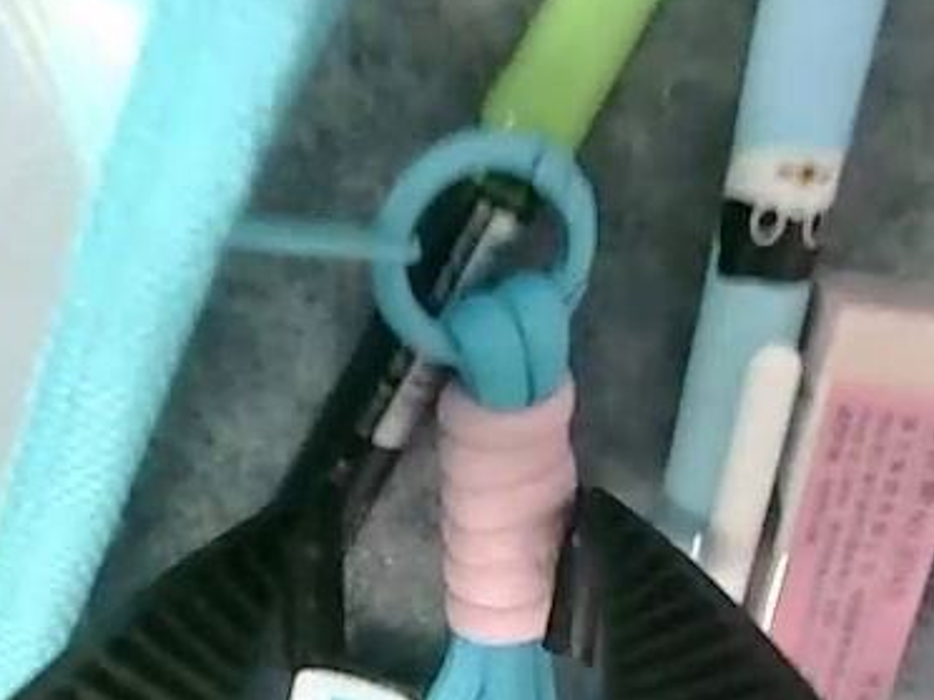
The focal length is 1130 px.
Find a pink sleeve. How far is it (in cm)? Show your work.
Pixel: (510, 500)
Edges: (442, 515), (570, 512)
Size in the image = sqrt((570 - 442)**2 + (515 - 512)**2) = 128 px
True size ~ 1.4 cm
Distance = focal length * true size / size in the image = 1130 * 1.4 / 128 = 12.4 cm
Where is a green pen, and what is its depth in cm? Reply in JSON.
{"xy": [588, 8], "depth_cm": 11.4}
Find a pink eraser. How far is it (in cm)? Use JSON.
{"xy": [890, 500], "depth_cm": 12.4}
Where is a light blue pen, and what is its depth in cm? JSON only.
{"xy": [814, 121], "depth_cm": 11.4}
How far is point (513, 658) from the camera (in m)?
0.128
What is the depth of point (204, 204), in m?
0.096
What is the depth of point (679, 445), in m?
0.131
